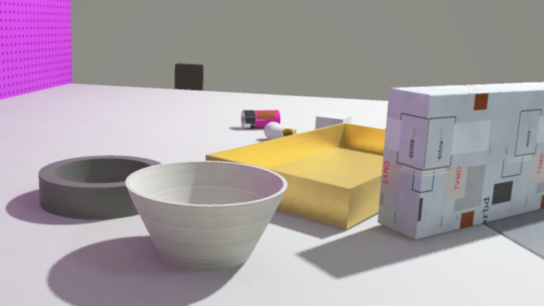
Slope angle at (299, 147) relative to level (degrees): 90
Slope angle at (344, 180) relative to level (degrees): 0
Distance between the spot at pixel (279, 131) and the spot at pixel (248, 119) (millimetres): 79
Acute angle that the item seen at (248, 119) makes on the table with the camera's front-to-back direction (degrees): 72
